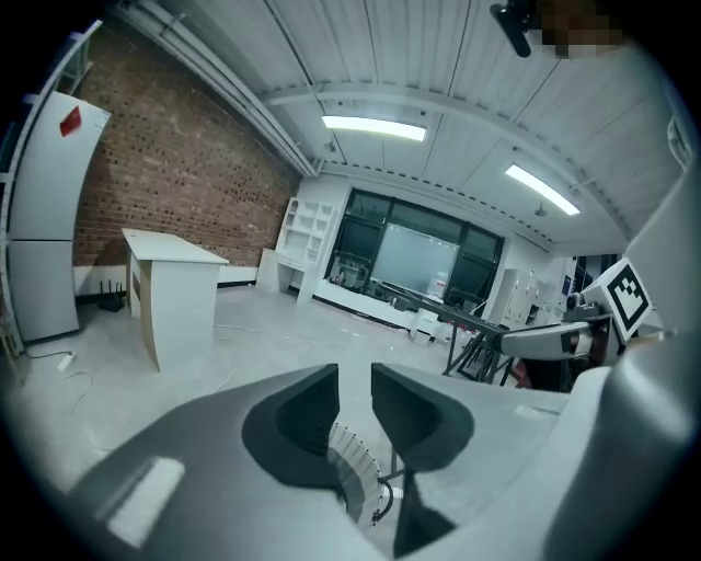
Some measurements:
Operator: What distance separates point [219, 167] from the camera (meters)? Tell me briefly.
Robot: About 1.52 metres.
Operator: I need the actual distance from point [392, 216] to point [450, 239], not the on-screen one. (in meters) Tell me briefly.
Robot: Straight line: 1.34 metres.
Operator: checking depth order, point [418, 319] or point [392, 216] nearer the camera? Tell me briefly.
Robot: Should be point [418, 319].
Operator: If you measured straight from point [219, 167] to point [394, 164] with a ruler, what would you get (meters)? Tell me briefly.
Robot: Looks like 2.71 metres.
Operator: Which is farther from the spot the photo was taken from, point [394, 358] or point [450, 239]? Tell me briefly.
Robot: My answer is point [450, 239].
